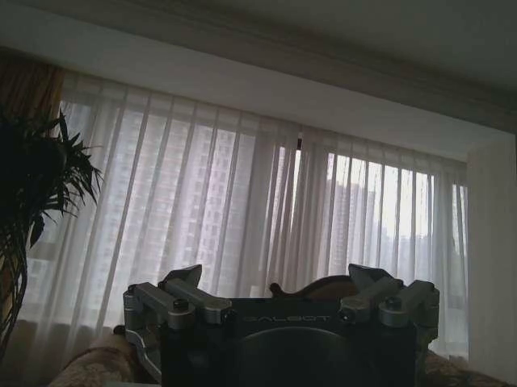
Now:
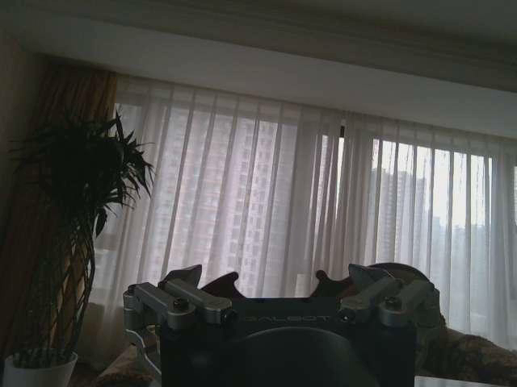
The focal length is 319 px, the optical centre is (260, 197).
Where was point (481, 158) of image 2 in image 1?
[425, 175]
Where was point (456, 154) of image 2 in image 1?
[403, 170]
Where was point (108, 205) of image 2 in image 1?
[47, 212]
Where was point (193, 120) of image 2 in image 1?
[148, 124]
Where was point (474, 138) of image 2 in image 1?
[419, 156]
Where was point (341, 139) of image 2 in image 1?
[298, 151]
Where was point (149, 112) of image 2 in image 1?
[99, 113]
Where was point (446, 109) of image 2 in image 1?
[396, 128]
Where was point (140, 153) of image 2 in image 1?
[87, 157]
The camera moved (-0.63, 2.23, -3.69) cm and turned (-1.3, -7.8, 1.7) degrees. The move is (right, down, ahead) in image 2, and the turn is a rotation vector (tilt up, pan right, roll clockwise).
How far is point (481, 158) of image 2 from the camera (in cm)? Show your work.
Same point in image 1: (425, 175)
Lens distortion: small
Without the rotation = (425, 175) rotated by (1.3, 7.8, -1.7) degrees = (484, 159)
Parallax in x = 484 - 481 = 3 px, too small to triangulate
Depth by eye ~ 294.0 cm
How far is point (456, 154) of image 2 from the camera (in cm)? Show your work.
Same point in image 1: (403, 170)
Lens distortion: small
Without the rotation = (403, 170) rotated by (1.3, 7.8, -1.7) degrees = (458, 155)
Parallax in x = 458 - 456 = 2 px, too small to triangulate
Depth by eye ~ 292.0 cm
